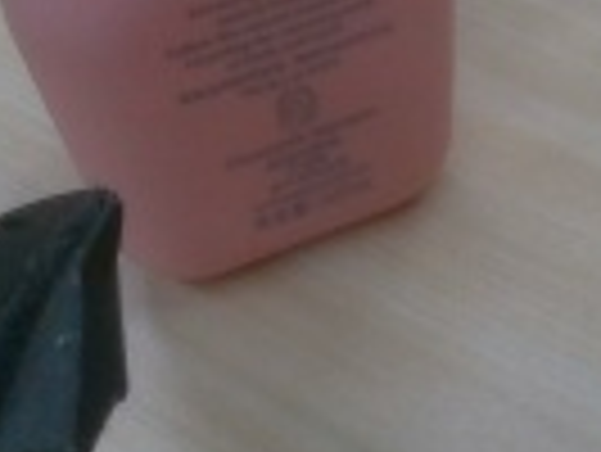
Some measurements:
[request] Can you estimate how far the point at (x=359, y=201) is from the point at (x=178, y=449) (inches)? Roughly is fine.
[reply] ~2 in
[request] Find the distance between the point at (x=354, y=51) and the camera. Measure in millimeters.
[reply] ~156 mm
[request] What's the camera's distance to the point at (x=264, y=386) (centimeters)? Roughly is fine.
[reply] ~18 cm
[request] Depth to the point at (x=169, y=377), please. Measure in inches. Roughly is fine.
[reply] ~7 in
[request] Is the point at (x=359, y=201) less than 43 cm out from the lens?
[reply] yep
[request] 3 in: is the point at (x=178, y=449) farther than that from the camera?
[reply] yep
